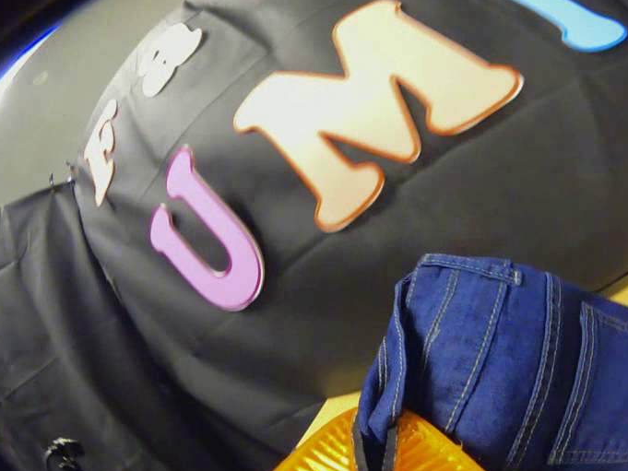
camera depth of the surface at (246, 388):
0.624 m.
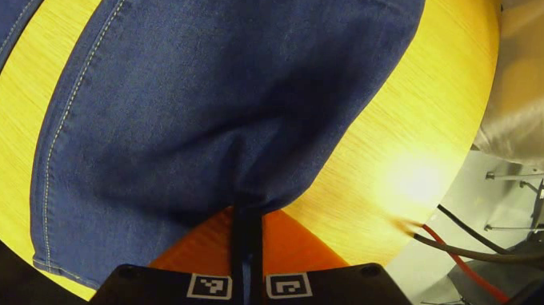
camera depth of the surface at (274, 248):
0.102 m.
